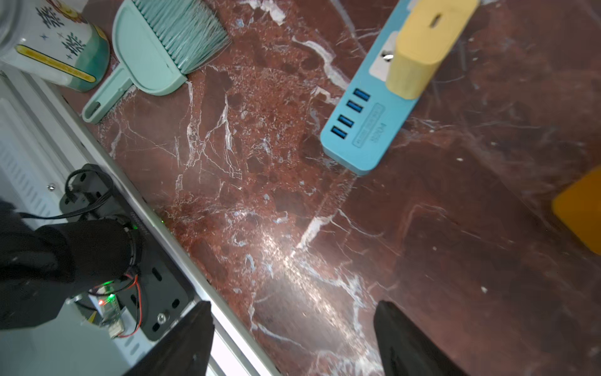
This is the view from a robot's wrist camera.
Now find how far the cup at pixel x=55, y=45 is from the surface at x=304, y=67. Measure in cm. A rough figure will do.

around 25 cm

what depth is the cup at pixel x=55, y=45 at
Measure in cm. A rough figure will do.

around 21 cm

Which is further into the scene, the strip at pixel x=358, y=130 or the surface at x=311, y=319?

the surface at x=311, y=319

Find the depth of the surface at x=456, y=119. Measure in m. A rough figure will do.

around 0.17 m

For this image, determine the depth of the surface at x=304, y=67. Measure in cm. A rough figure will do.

around 20 cm

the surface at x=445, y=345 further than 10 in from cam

no

